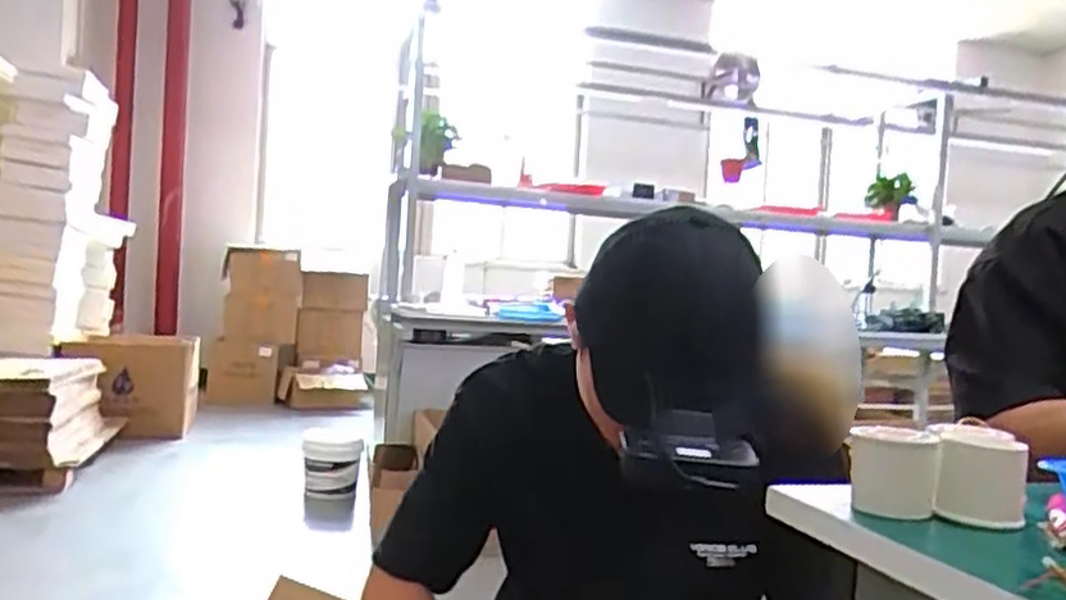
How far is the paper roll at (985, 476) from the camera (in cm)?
57.9
